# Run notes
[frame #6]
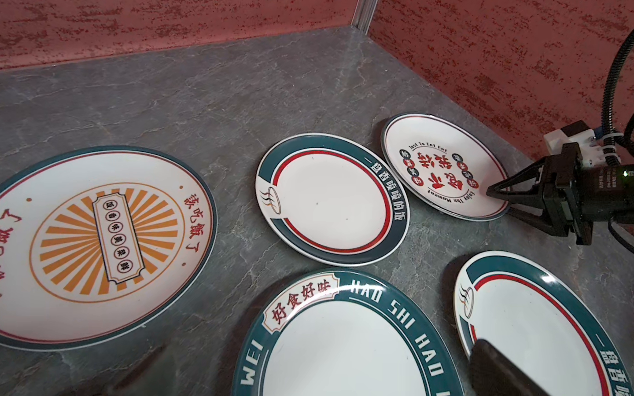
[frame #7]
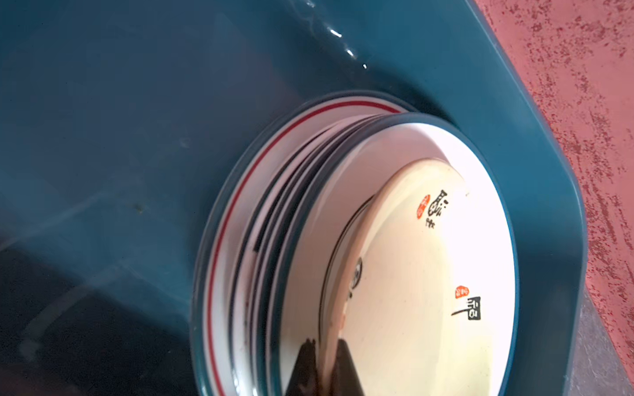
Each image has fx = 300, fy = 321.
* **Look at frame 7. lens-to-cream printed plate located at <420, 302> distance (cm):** 17.0
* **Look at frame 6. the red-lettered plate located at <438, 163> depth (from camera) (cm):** 44.8
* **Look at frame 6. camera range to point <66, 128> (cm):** 32.9
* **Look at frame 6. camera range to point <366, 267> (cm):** 31.4
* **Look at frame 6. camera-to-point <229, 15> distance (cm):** 52.2
